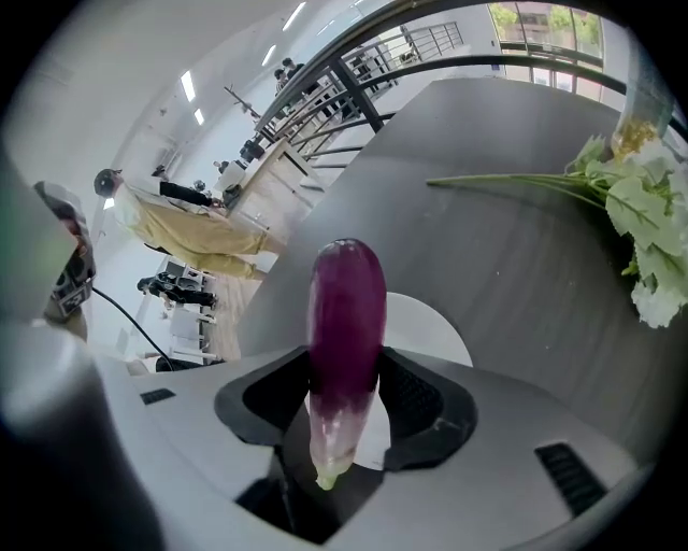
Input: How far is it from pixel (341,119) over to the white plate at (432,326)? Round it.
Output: ~340 centimeters.
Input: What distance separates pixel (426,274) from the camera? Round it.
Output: ~13 centimeters.
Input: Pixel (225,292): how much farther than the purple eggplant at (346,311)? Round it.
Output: ~287 centimeters.
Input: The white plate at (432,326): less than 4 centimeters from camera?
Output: No.
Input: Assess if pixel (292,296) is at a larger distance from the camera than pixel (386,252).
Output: Yes.
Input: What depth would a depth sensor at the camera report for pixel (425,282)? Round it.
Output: ~13 centimeters.
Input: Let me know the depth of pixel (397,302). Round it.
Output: ~13 centimeters.
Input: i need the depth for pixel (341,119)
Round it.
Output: ~222 centimeters.
